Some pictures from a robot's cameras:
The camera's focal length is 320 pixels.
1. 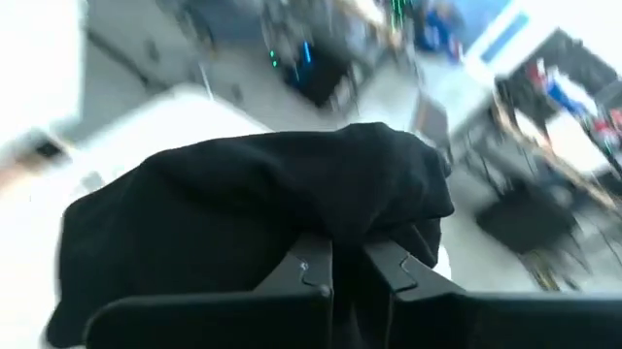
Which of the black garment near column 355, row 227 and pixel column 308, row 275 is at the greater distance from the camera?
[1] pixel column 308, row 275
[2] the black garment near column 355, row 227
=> 2
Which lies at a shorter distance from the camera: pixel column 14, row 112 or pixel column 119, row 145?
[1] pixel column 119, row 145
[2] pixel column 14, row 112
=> 2
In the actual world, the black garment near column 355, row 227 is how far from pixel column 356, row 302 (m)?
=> 0.020 metres
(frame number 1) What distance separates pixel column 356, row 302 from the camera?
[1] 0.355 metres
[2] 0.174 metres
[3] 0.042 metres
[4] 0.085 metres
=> 4
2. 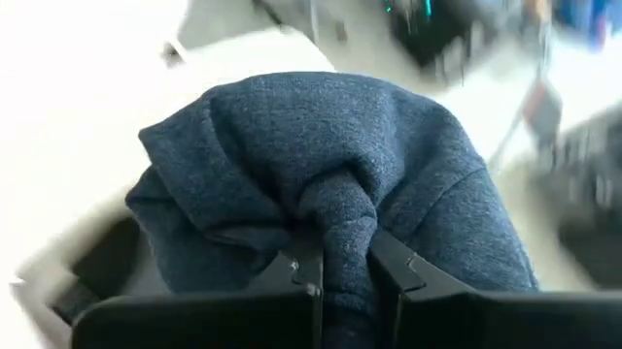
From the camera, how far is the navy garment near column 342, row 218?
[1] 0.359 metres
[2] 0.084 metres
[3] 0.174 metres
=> 2
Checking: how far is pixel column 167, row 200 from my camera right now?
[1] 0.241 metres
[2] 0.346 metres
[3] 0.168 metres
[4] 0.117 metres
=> 4
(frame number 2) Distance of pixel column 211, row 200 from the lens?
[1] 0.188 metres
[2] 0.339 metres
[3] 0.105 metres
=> 3
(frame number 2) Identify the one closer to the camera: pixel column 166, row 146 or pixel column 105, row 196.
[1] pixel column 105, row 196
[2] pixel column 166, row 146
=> 2
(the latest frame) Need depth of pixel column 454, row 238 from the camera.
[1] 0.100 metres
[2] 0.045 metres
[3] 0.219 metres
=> 1
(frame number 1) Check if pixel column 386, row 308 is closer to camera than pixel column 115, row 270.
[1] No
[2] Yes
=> 2
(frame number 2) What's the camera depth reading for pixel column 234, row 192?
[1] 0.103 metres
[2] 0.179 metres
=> 1
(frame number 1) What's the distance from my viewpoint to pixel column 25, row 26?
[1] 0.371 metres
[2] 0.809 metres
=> 1
